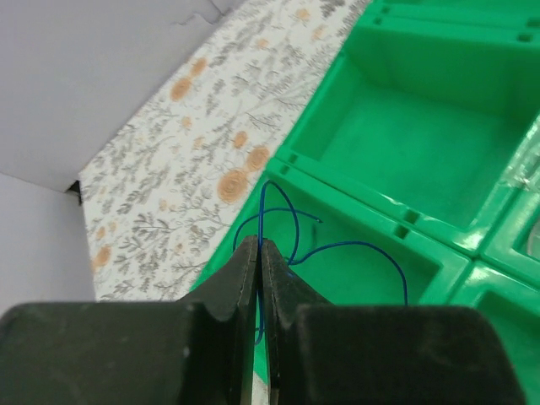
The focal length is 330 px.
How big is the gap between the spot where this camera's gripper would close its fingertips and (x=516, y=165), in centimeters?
12.7

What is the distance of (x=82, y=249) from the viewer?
53.8 centimetres

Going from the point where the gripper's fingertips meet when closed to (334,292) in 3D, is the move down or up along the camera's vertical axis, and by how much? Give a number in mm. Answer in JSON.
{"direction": "down", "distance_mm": 51}

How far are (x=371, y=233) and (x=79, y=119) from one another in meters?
0.480

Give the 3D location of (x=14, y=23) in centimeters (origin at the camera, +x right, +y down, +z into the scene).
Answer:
(-29.2, -21.4, 38.4)

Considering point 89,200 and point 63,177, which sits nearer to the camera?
point 89,200

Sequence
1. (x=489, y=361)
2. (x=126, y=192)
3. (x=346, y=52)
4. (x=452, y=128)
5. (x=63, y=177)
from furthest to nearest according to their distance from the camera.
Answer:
(x=63, y=177) > (x=126, y=192) > (x=346, y=52) > (x=452, y=128) > (x=489, y=361)

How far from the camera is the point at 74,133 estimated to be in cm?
51.0

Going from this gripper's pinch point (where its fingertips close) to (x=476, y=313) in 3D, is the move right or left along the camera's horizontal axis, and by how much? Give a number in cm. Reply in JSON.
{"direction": "right", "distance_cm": 2.4}

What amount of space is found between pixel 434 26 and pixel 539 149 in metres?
0.101

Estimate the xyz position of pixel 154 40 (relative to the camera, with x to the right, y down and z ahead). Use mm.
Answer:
(-151, -231, 458)

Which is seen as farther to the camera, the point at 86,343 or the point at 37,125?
the point at 37,125

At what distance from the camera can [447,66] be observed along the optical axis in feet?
0.714

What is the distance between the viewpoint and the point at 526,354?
19.1cm

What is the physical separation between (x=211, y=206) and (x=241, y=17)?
0.271 m

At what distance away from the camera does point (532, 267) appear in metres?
0.140

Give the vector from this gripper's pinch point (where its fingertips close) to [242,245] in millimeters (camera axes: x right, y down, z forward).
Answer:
(-7, -3, -20)

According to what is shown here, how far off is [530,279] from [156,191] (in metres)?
0.388

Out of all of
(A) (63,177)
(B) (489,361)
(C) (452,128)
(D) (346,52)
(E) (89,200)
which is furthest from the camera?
(A) (63,177)

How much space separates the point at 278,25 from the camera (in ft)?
1.319

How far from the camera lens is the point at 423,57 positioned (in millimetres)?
224

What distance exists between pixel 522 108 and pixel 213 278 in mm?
231

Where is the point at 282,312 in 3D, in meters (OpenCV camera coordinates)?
(0.004, 0.022, 0.068)

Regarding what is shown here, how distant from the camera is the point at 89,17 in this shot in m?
0.409

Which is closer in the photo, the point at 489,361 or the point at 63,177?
the point at 489,361

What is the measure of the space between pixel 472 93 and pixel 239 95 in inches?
9.95

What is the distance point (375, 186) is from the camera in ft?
0.882
